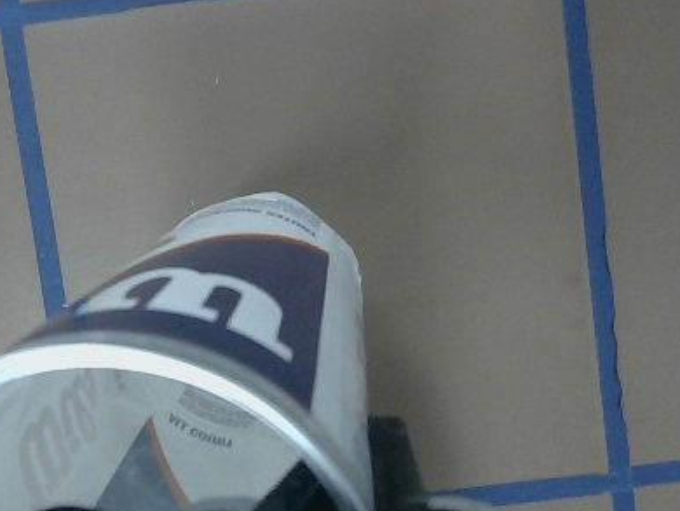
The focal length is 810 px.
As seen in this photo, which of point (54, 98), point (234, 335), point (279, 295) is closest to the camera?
point (234, 335)

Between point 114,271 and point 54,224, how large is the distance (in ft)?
0.103

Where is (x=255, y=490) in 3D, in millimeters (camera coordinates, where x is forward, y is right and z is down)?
(202, -21, 59)

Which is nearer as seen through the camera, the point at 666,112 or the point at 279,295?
the point at 279,295

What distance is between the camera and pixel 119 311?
0.144 m

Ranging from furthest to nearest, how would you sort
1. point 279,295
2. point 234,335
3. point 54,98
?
point 54,98
point 279,295
point 234,335

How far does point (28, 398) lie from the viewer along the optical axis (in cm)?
17.0

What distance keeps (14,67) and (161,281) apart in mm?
213

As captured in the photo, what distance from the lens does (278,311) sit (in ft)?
0.527

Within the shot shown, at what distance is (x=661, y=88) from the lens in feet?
1.119

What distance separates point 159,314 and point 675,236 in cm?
26.2

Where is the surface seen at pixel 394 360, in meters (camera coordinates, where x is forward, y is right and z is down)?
(0.339, 0.023, 0.044)

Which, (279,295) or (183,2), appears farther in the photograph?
(183,2)

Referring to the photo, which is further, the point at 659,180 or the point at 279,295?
the point at 659,180

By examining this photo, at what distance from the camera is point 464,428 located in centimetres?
33.9

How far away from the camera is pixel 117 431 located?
0.622 ft

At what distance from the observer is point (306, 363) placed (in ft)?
0.479

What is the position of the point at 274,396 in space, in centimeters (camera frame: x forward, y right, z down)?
(12.8, -1.0, 2.3)

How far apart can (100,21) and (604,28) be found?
0.208 meters

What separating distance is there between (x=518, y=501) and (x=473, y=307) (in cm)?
8.3

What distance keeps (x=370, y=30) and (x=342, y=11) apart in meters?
0.014

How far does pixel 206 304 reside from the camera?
151 mm

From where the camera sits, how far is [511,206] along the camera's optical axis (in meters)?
0.340
